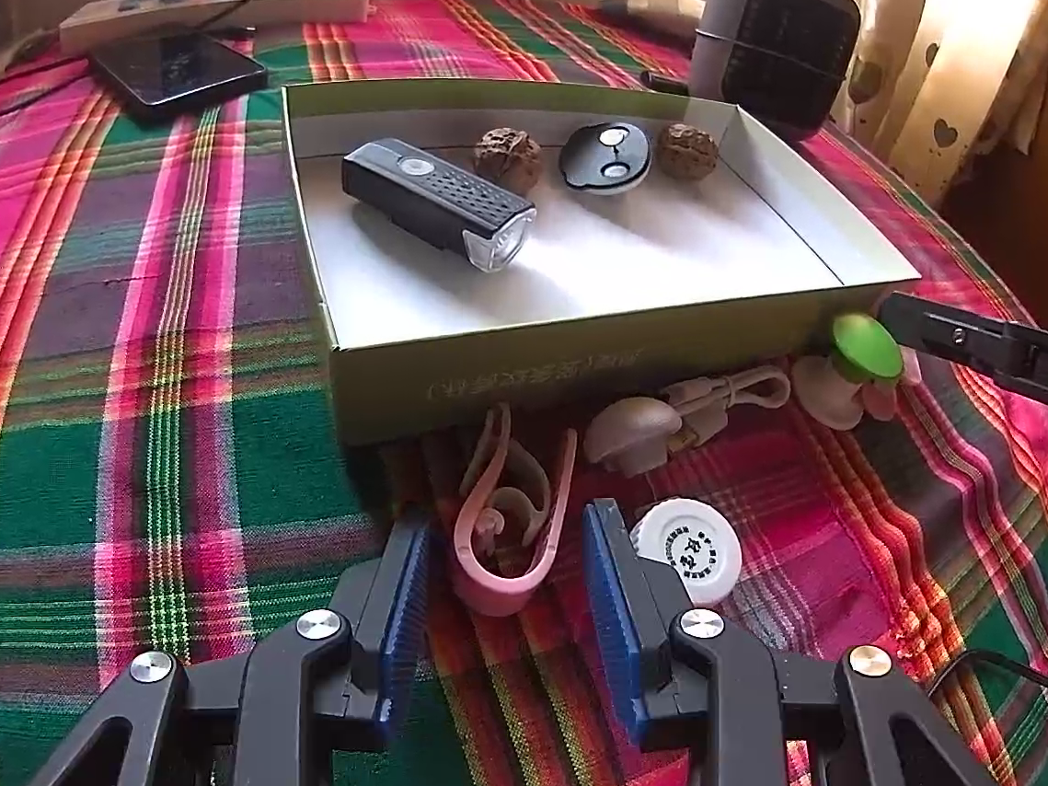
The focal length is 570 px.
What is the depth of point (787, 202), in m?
0.265
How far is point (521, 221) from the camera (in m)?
0.181
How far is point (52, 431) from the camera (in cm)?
12.0
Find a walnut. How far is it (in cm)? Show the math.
Pixel: (504, 156)
Edges: (478, 142), (542, 173)
Size in the image = √((542 − 478)² + (173 − 142)²) = 71 px
True size ≈ 2.8 cm
Distance = focal length × true size / size in the image = 570 × 2.8 / 71 = 22.5 cm
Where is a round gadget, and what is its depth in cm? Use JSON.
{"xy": [683, 534], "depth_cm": 12.1}
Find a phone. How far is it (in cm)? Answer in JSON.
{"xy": [182, 73], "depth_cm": 24.7}
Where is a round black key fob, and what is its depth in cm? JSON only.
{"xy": [601, 160], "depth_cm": 23.2}
